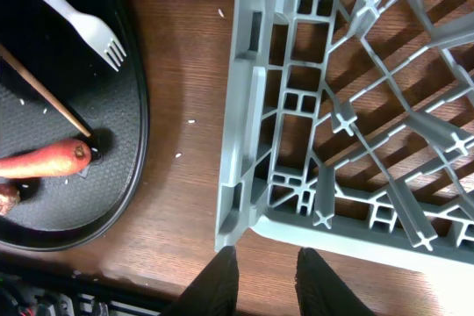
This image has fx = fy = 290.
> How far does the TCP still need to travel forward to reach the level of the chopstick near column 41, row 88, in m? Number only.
0.207
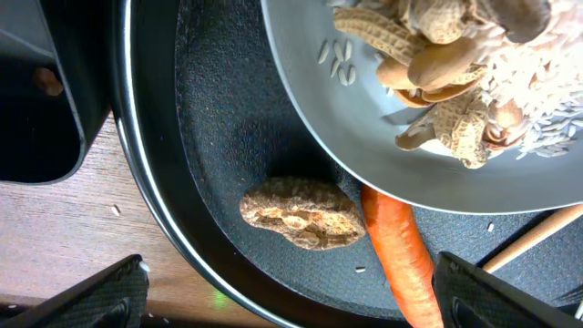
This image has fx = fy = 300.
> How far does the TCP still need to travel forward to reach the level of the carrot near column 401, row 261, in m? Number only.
0.036
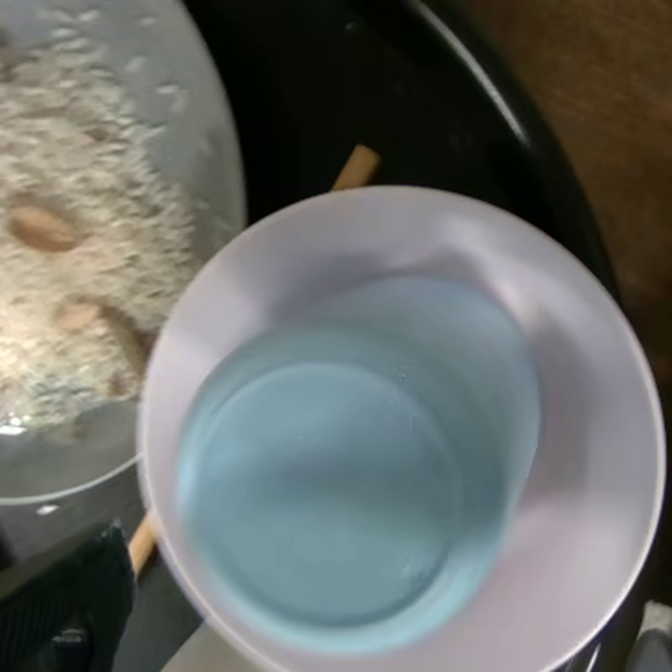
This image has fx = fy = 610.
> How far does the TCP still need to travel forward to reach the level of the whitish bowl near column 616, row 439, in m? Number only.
0.037
